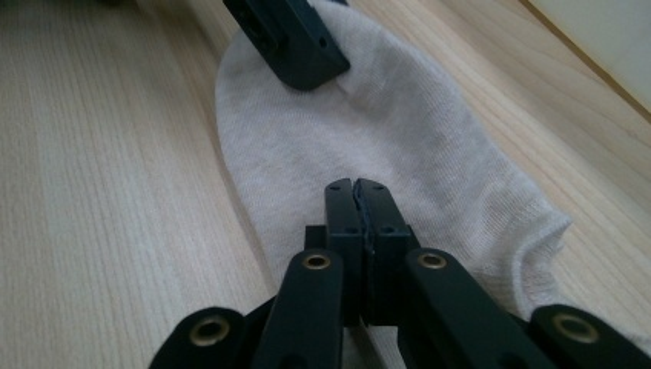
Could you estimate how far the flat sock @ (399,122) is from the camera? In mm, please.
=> 103 millimeters
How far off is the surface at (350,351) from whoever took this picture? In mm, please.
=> 85 millimeters
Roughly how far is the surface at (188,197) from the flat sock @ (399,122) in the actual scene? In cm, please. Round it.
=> 8 centimeters
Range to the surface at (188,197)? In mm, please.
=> 120 millimeters
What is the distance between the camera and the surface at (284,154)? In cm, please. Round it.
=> 11 centimeters
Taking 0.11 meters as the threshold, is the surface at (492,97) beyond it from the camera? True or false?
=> true
